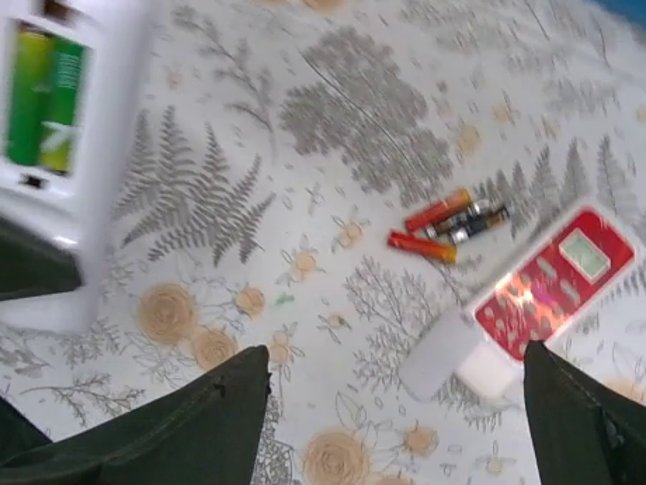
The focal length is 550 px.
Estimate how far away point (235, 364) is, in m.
0.127
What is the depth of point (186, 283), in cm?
36.0
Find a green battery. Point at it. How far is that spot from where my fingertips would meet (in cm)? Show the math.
Where the fingertips would meet: at (395, 360), depth ≈ 14.9 cm
Green battery: at (61, 107), depth ≈ 17.1 cm
Forward = object depth - fingertip depth = 17.1 - 14.9 = 2.2 cm
Right of the fingertips ≈ -10.5 cm
Down from the fingertips ≈ -7.6 cm
Straight-line distance = √(forward² + right² + down²) = √(2.2² + (-10.5)² + (-7.6)²) = 13.1 cm
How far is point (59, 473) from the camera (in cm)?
6.6
